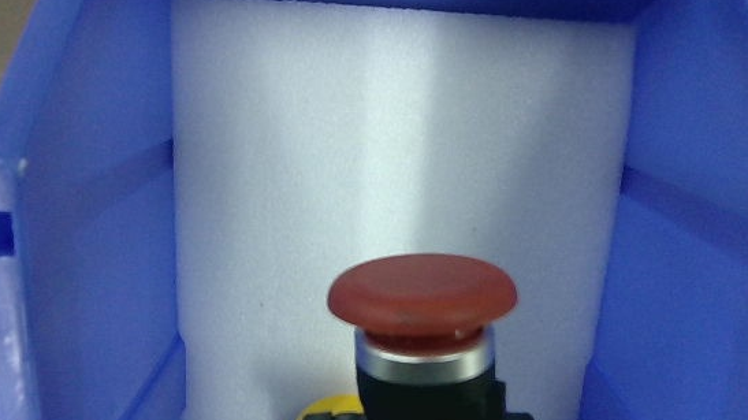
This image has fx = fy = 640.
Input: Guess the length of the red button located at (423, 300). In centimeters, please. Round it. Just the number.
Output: 4
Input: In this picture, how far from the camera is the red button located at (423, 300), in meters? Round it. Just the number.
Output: 0.13
